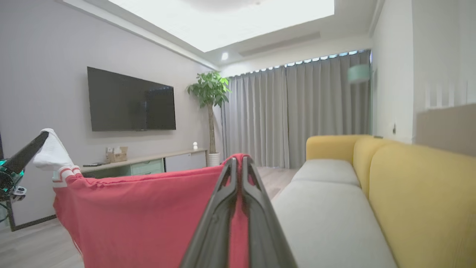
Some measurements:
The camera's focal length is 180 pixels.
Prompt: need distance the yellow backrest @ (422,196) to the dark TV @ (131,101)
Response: Roughly 9.3 feet in a straight line.

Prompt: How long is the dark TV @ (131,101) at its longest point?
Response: About 3.9 feet, I think.

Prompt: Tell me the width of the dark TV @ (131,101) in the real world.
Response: That'd be about 2.3 feet.

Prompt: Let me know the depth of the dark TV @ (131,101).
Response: Its depth is about 7.9 feet.

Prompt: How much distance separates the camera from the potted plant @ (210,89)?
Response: Looks like 11.4 feet.

